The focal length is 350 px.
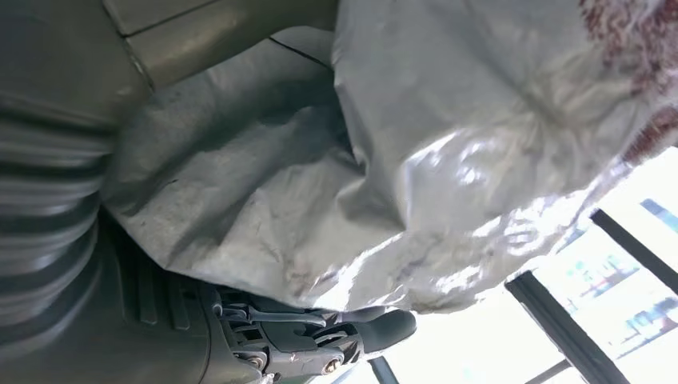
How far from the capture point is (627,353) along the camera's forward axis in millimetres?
2017

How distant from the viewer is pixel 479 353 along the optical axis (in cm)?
239.4

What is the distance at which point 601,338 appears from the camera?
6.872 ft

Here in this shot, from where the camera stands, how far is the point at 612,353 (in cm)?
204.8

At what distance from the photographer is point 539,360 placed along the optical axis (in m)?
2.21

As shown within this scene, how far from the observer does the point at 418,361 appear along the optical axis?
2576 mm
